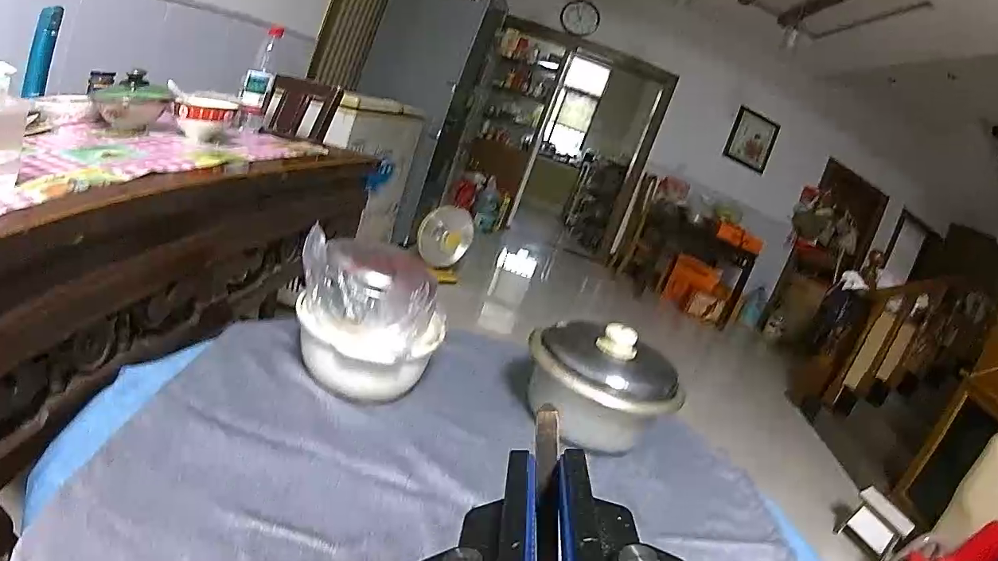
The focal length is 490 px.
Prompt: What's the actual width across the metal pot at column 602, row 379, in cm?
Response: approx. 20.4 cm

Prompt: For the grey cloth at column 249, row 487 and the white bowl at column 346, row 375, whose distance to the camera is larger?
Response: the white bowl

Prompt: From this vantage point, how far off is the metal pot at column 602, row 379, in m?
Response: approx. 0.583 m

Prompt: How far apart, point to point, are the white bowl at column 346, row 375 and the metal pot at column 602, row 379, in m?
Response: approx. 0.299 m

